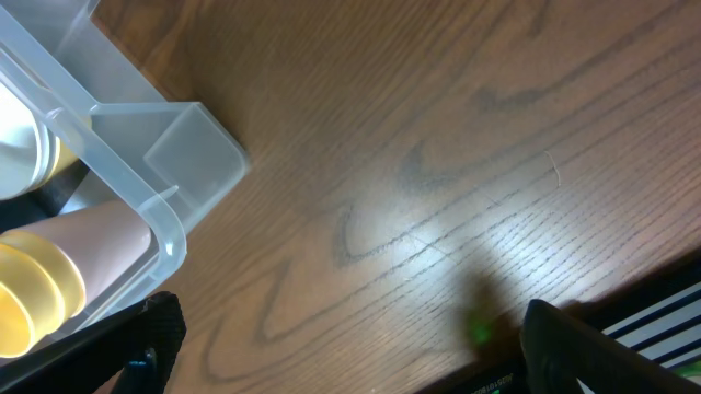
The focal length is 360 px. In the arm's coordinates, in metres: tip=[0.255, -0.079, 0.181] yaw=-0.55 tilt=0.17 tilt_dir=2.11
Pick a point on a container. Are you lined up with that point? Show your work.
Container: pixel (157, 147)
Spot straight below the gripper: (385, 155)
Offset right in the picture: about -0.194 m
Offset up in the picture: about 0.001 m
Picture right, in the arm's axes = (cos(yaw), sin(yaw)) = (cos(-0.55), sin(-0.55)) = (0.853, -0.523)
Picture up, in the arm's axes = (-sin(yaw), cos(yaw)) = (0.523, 0.853)
Move = offset right * picture right + offset up * picture up = -0.194 * (0.853, -0.523) + 0.001 * (0.523, 0.853) = (-0.165, 0.102) m
Target = tip + move = (0.255, -0.079) + (-0.165, 0.102) = (0.090, 0.023) m
Distance to move = sqrt((-0.165)^2 + 0.102^2) = 0.194 m
Lined up (within 0.02 m)? 0.194 >= 0.02, so no
